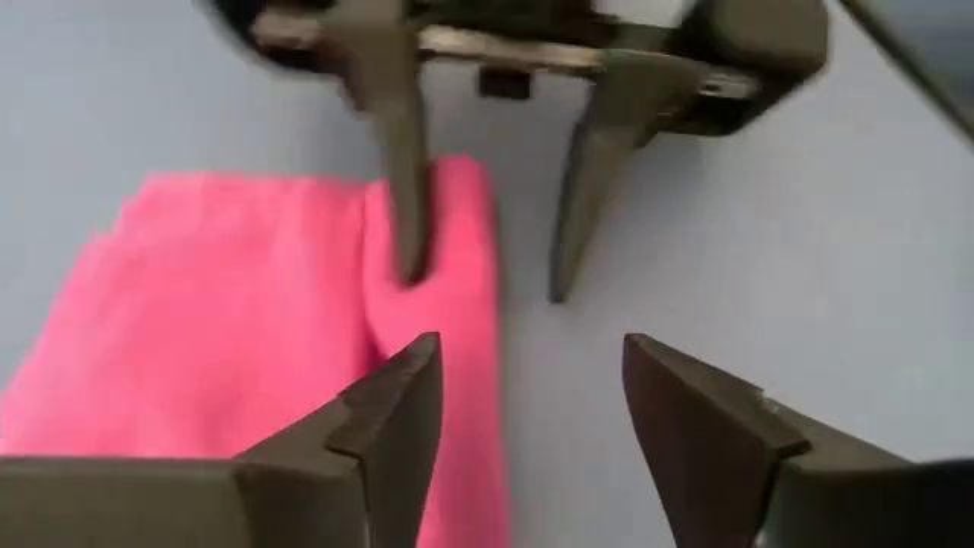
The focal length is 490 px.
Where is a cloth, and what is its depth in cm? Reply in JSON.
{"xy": [235, 305], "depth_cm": 16.8}
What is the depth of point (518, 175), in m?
0.197
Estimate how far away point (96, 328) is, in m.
0.158
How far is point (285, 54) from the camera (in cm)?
17.4
